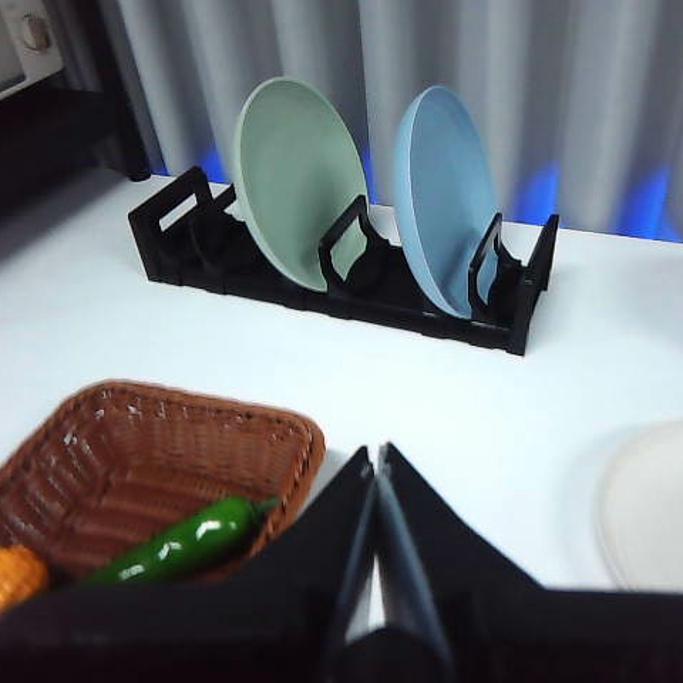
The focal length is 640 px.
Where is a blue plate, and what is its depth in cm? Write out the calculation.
Pixel: (446, 205)
Opposite edges: (421, 94), (469, 317)
Span in the image = √((469 − 421)² + (317 − 94)²) = 228 px
True span ≈ 19.1 cm
Depth = focal length × true span ÷ span in the image = 640 × 19.1 ÷ 228 = 53.6 cm
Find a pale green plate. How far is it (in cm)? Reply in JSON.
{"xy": [298, 177], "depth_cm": 62.5}
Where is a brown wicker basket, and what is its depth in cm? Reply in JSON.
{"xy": [127, 458], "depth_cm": 47.2}
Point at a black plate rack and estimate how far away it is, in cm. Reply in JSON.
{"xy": [209, 252], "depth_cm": 67.4}
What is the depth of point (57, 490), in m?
0.429
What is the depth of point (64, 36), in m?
0.800
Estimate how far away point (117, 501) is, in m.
0.447
